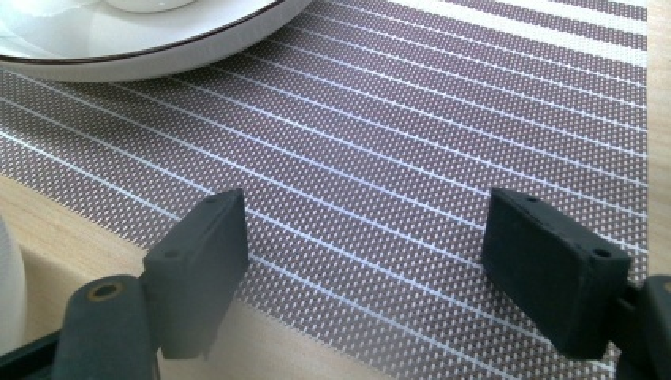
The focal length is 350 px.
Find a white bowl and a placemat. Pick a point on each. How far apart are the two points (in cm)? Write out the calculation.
White bowl: at (70, 40), depth ≈ 14.6 cm
Placemat: at (405, 103), depth ≈ 13.6 cm
Offset in the image plane ≈ 14.4 cm
Depth offset = 14.6 - 13.6 = 1.0 cm
Distance = √(offset in the image plane² + depth offset²) = √(14.4² + 1.0²) = 14.4 cm
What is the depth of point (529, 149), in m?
0.12
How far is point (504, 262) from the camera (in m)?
0.08
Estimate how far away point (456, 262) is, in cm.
10.4
